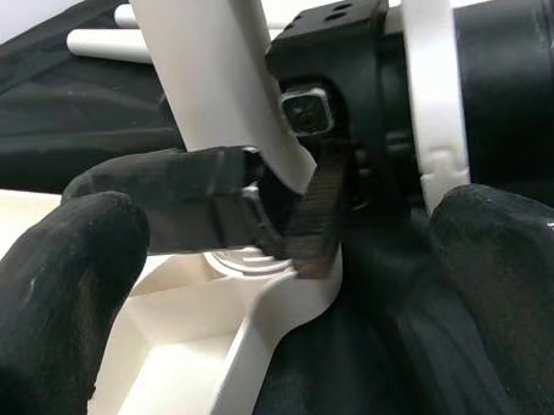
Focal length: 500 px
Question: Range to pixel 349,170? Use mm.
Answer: about 117 mm

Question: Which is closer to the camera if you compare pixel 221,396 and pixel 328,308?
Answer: pixel 221,396

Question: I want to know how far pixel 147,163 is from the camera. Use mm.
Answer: about 111 mm

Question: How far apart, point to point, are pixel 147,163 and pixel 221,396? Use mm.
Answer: about 83 mm

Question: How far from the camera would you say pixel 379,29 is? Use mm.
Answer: about 110 mm

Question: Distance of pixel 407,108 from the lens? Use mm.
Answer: about 104 mm

